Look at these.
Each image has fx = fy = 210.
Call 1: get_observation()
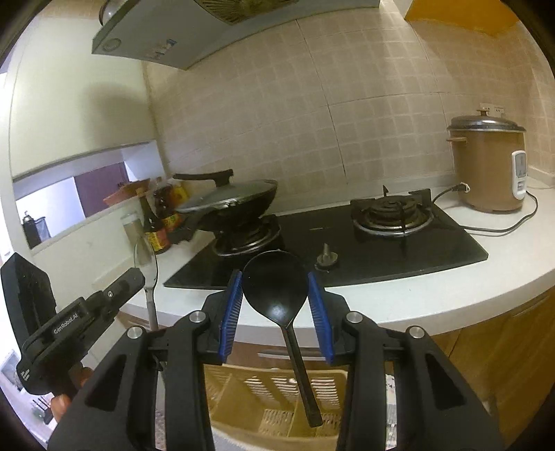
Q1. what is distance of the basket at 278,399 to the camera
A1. I'd estimate 0.21 meters.

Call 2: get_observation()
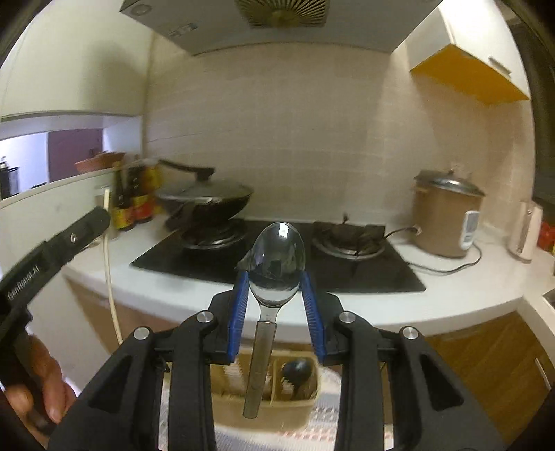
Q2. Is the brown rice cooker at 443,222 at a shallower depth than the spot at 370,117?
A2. yep

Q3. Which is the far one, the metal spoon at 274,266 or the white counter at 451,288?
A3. The white counter is further.

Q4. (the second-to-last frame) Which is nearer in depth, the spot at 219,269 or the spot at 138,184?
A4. The nearer one is the spot at 219,269.

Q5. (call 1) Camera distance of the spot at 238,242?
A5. 0.57 meters, roughly.

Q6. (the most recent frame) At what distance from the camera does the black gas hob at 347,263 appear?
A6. Estimated at 0.50 meters.

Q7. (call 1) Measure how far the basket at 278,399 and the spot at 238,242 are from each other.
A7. Approximately 0.42 meters.

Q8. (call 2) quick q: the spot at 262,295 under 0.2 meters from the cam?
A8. yep

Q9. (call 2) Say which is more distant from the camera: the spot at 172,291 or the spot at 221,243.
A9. It would be the spot at 221,243.

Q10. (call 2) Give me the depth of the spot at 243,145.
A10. I'd estimate 0.81 meters.

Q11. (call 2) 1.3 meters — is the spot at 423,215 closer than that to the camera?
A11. yep

